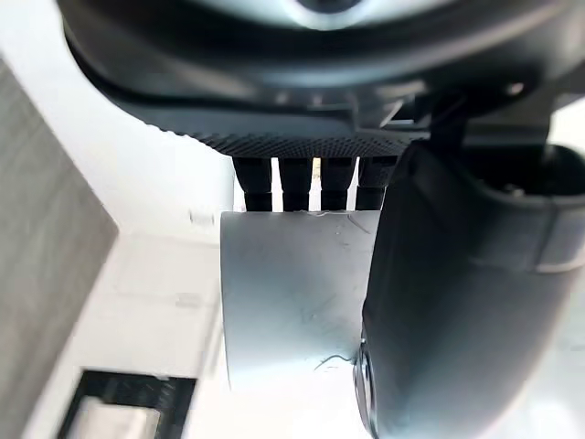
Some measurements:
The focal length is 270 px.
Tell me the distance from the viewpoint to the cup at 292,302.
0.091 m

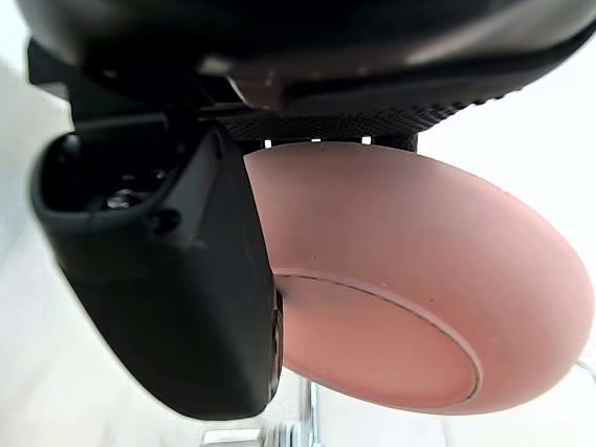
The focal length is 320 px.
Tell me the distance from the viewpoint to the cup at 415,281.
0.083 m

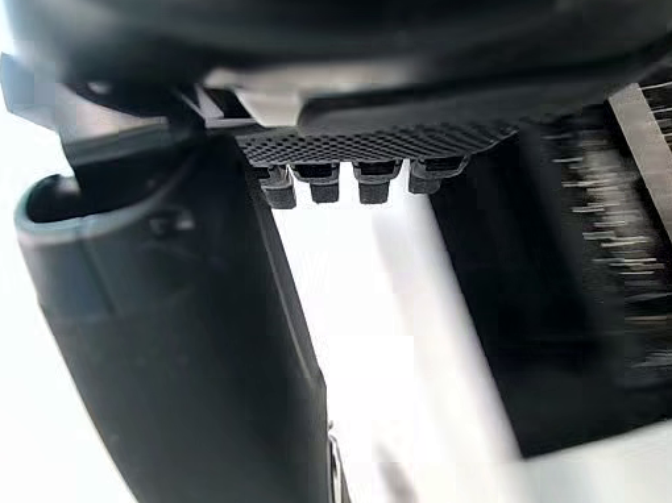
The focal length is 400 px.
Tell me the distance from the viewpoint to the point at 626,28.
0.047 m

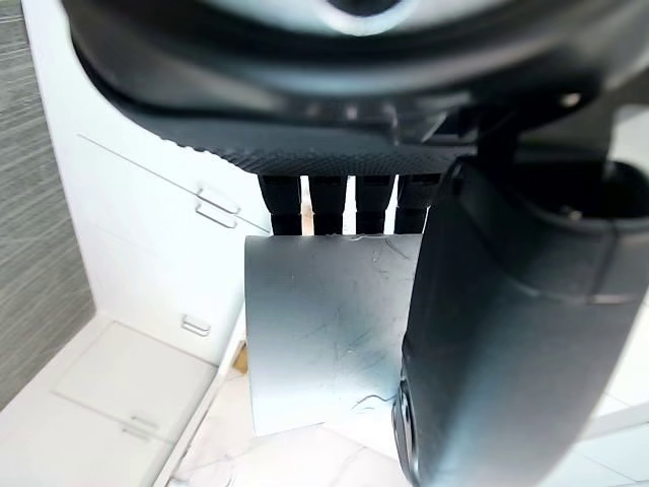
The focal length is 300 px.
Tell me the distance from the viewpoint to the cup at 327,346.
0.090 m

